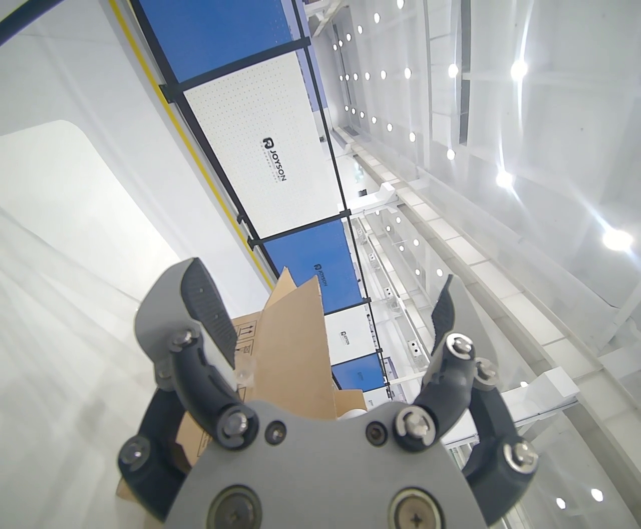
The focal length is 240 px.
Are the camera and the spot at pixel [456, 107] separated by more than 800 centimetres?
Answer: no
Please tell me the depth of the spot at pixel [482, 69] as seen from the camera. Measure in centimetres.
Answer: around 421.0 centimetres
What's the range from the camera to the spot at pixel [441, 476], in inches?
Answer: around 2.0 inches
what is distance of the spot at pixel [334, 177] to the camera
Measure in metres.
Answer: around 2.326 metres
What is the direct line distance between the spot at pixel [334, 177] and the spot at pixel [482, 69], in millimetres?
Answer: around 4427 millimetres
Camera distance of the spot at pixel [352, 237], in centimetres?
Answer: around 274.9 centimetres
